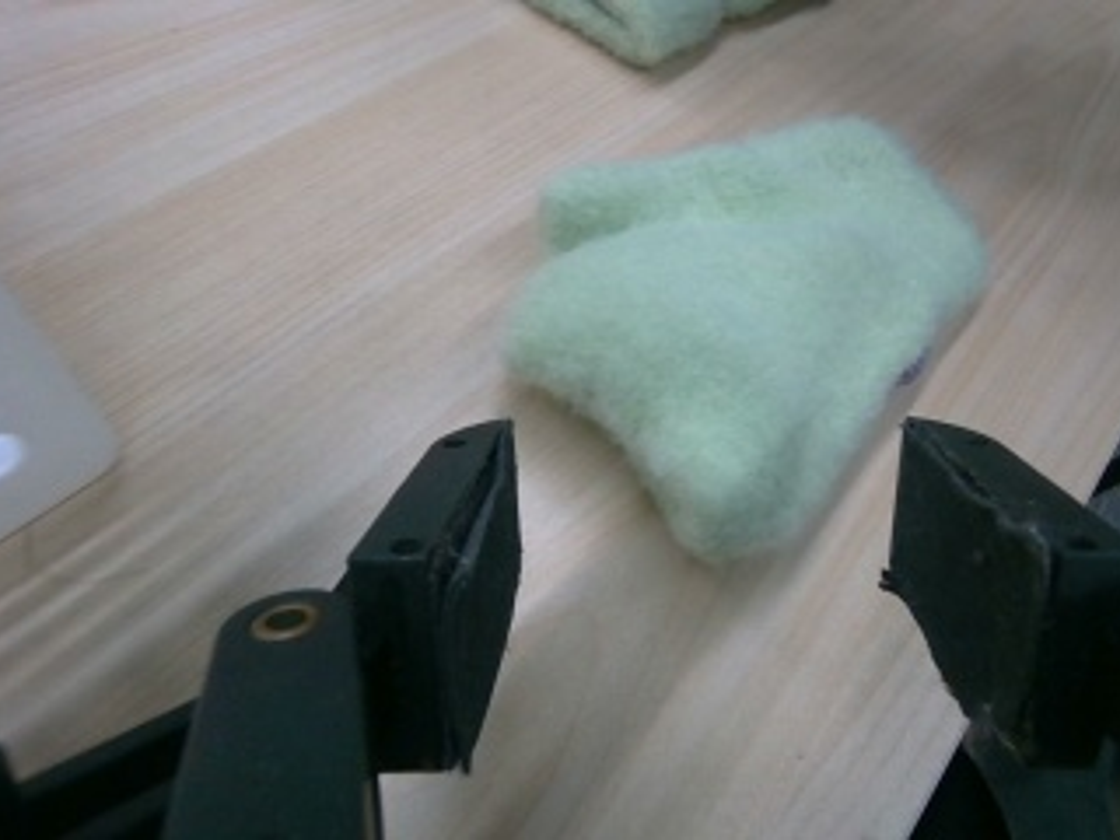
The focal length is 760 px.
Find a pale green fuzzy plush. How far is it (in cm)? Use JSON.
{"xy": [761, 271], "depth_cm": 13.3}
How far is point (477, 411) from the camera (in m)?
0.147
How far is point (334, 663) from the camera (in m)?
0.064
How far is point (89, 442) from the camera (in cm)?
11.9
